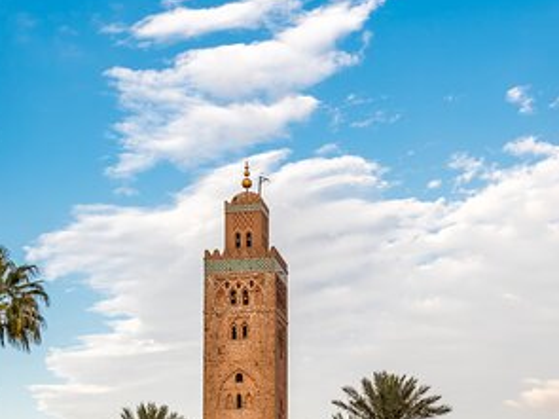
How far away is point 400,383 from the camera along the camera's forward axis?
45.8 meters

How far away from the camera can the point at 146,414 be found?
5185 centimetres

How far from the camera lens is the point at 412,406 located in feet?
149

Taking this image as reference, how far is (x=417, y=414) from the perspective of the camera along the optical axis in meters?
45.6

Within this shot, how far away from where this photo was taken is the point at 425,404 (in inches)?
1792
